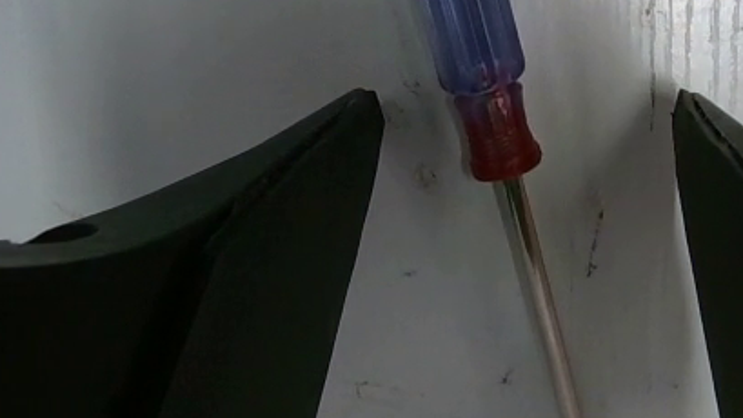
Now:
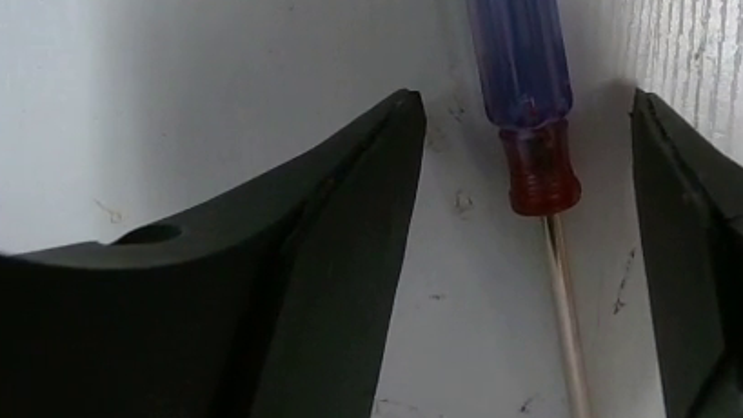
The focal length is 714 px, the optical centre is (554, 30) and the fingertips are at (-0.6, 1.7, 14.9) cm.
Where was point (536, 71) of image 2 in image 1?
[485, 35]
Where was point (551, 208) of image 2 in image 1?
[511, 171]
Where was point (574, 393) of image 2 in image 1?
[554, 359]
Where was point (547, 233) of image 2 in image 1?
[509, 197]
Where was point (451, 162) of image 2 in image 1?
[411, 138]
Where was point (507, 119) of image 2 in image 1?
[460, 86]
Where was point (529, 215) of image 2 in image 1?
[489, 180]
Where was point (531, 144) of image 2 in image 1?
[486, 109]
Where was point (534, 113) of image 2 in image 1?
[487, 77]
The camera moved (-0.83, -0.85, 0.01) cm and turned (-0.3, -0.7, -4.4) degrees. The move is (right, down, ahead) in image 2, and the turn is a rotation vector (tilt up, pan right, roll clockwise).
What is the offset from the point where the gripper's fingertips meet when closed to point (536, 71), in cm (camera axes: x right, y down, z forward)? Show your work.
In image 1: (485, 35)
Lens distortion: small
Corrected for the turn = (485, 35) rotated by (0.3, 0.7, 4.4) degrees = (494, 26)
Shift in y = 26 − 71 = -45 px
Pixels from centre = 26 − 30 = -4 px
Depth = (focal length × move down − pixels from centre × move ahead) / shift = (714 × (-0.85) − (-4) × 0.01) / (-45) = (-606.9 − (-0.04)) / (-45) = -606.86 / (-45) = 13.5 cm
Right of the camera = (x − centre x) × depth / focal length = (536 − 554) × 13.5 / 714 = -0.3 cm
Down from the camera = (y − centre y) × depth / focal length = (71 − 30) × 13.5 / 714 = 0.8 cm
From the fingertips = (right, down, depth) − fingertips = (-0.3, 0.8, 13.5) − (-0.6, 1.7, 14.9) = (0.3, -0.9, -1.4) cm
Would closing now pinch that exact spot? maybe
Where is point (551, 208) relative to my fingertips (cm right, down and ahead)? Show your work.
In image 1: (511, 171)
Lens distortion: small
Corrected for the turn = (511, 171) rotated by (0.3, 0.7, 4.4) degrees = (509, 164)
Shift in y = 164 − 208 = -44 px
Pixels from centre = 164 − 30 = 134 px
Depth = (focal length × move down − pixels from centre × move ahead) / shift = (714 × (-0.85) − 134 × 0.01) / (-44) = (-606.9 − 1.34) / (-44) = -608.24 / (-44) = 13.8 cm
Right of the camera = (x − centre x) × depth / focal length = (551 − 554) × 13.8 / 714 = -0.1 cm
Down from the camera = (y − centre y) × depth / focal length = (208 − 30) × 13.8 / 714 = 3.4 cm
From the fingertips = (right, down, depth) − fingertips = (-0.1, 3.4, 13.8) − (-0.6, 1.7, 14.9) = (0.5, 1.7, -1.1) cm
Would closing now pinch that exact spot? yes
